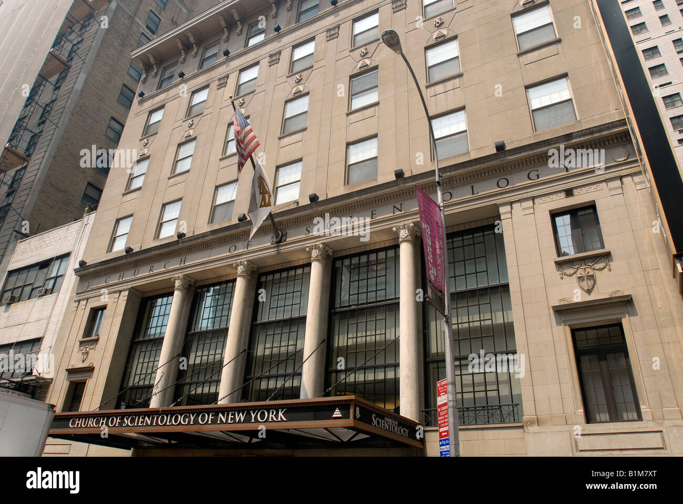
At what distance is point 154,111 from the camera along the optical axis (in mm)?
32188

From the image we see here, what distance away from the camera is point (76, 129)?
129 feet

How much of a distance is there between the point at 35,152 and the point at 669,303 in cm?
4191

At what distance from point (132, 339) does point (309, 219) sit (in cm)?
1139

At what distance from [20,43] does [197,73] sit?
35.7 feet

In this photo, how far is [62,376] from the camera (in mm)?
23781

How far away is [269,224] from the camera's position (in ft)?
69.1

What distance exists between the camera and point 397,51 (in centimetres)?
1414

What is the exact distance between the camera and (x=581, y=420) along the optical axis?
12.2 metres

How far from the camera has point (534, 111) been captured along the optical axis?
57.6 feet

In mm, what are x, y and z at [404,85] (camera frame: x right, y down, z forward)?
(2779, -7298, 21203)

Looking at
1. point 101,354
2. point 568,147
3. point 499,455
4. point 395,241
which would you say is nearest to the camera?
point 499,455

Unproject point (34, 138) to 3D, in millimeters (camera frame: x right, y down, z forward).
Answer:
(-24749, -9140, 39000)

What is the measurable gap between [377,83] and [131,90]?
3241 cm

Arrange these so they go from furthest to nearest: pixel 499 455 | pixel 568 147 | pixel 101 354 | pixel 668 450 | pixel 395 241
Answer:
pixel 101 354
pixel 395 241
pixel 568 147
pixel 499 455
pixel 668 450

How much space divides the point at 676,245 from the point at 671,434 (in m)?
4.42

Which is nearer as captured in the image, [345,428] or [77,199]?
[345,428]

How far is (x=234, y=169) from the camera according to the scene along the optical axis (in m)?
24.6

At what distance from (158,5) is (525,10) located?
43.9 metres

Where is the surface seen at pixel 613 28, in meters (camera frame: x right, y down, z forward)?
(8.76, -7.19, 15.53)

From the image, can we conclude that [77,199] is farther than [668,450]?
Yes

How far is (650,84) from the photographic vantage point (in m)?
13.8

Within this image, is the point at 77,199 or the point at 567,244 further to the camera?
the point at 77,199
